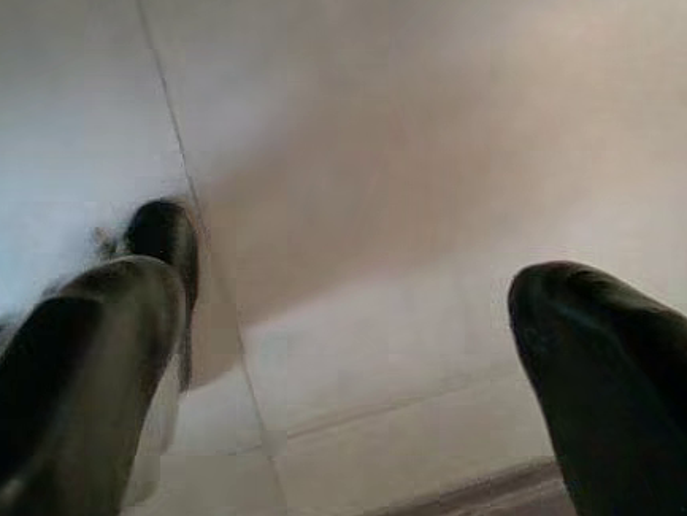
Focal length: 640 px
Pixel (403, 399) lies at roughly 70 cm from the camera.
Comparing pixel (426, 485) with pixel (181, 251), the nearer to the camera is pixel (181, 251).
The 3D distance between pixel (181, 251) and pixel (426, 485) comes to 37 cm.
